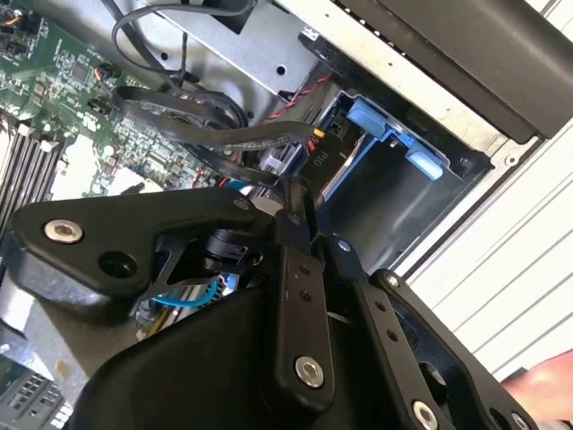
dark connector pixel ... x=327, y=157
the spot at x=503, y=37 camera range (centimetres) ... 12.1
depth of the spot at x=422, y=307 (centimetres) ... 11.0
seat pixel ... Not in the image.
